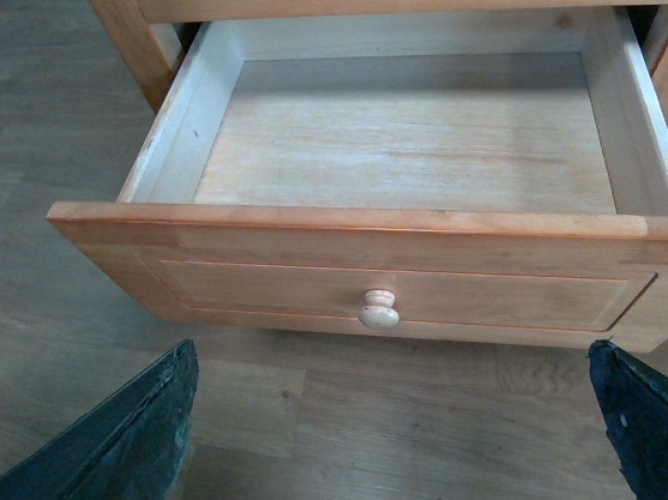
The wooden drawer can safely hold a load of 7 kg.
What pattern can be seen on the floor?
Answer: The floor has a wood grain pattern in long planks.
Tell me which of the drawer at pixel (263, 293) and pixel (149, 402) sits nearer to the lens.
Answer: Pixel (149, 402).
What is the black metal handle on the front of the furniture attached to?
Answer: The handle is a pale knob, not black metal.
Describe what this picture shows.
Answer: An open, empty wooden drawer with a small knob is pulled out above a wood-look floor, with two dark gripper fingers at the lower corners.
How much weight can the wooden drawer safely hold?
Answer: The wooden drawer can safely hold 7 kg.
